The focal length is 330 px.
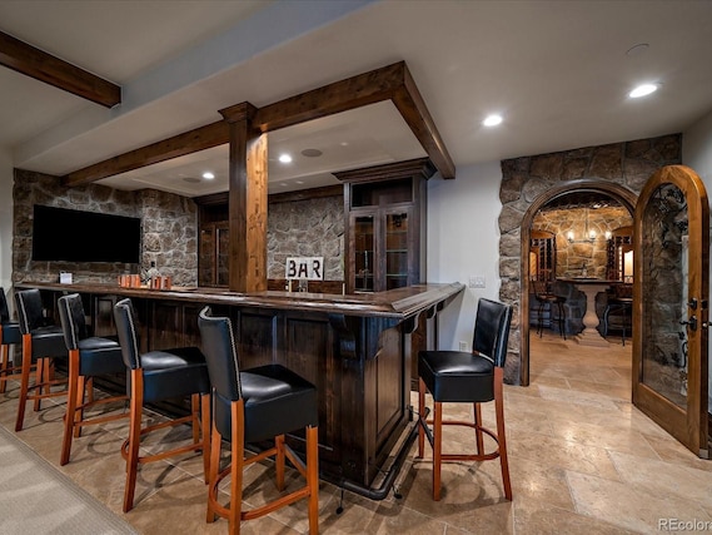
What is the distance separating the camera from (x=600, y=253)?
23.9ft

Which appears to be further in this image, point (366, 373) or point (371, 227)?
point (371, 227)

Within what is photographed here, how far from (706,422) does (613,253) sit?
19.2 ft

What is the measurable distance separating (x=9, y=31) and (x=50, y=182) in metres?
2.80

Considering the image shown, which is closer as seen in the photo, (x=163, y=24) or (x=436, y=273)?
(x=163, y=24)

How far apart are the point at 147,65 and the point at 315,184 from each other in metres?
2.71

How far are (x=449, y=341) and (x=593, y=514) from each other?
2279mm

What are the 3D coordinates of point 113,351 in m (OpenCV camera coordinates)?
(-1.62, 0.56, 2.09)

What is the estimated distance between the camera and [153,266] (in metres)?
4.94

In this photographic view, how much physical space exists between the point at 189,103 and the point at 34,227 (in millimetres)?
3169

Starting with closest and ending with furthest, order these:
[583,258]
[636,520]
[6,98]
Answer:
[636,520], [6,98], [583,258]

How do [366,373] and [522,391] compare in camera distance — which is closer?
[366,373]

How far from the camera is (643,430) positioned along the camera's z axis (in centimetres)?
265

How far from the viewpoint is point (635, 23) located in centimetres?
171

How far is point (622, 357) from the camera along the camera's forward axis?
15.8ft

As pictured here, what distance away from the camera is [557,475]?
2031 mm

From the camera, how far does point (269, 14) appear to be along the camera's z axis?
1.79 m

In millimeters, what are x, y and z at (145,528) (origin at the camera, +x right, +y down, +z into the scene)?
(-998, 1231, 1495)

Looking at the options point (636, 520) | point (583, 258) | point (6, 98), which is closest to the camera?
point (636, 520)

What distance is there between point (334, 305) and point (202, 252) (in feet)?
16.0

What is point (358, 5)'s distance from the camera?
1.54 m

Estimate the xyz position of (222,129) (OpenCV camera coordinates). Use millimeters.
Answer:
(-1123, -1145, 2669)

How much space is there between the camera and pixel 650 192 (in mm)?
2917
